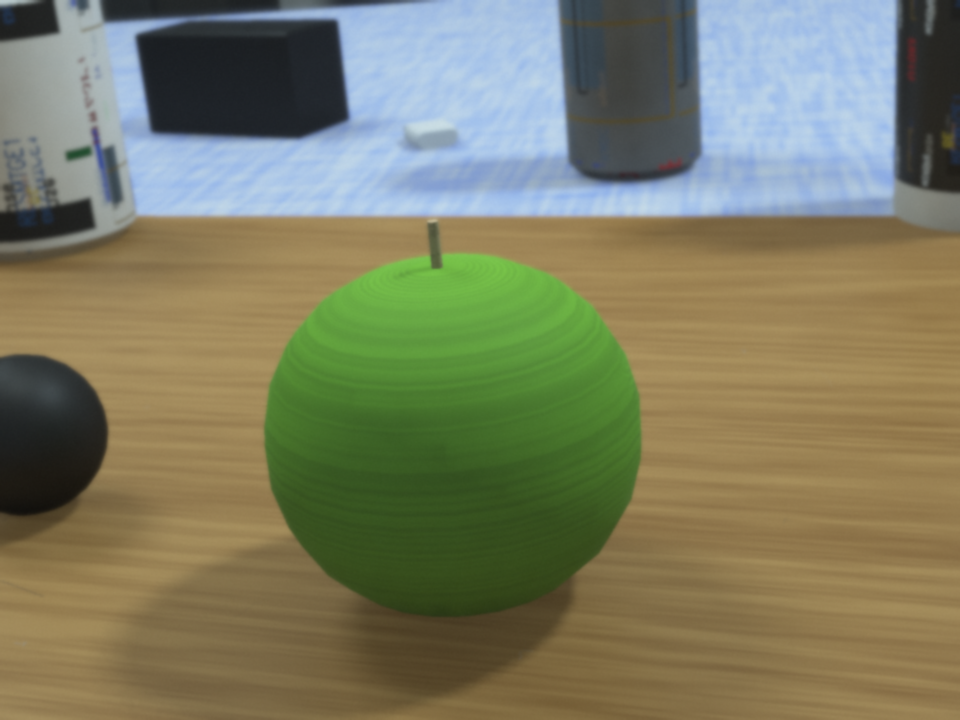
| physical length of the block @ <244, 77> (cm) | 12 |
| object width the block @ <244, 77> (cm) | 7 |
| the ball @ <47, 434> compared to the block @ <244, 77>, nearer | ball |
